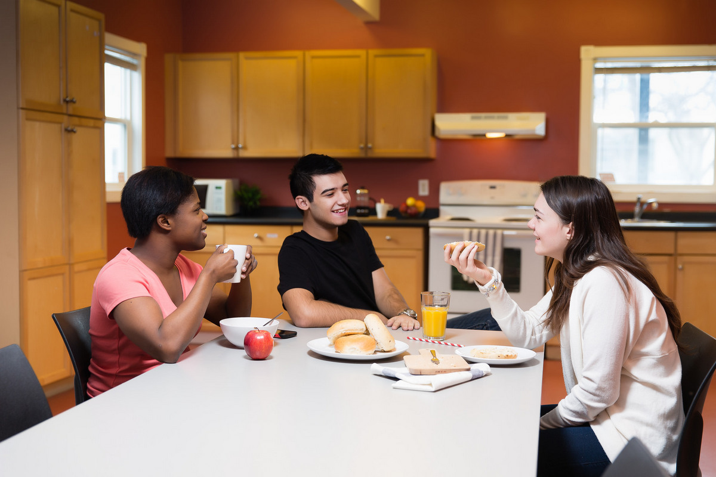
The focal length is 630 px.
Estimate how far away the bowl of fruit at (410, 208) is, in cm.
467.2
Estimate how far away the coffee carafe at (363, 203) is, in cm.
480.9
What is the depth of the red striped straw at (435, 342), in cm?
168.7
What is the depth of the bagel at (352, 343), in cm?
146.8
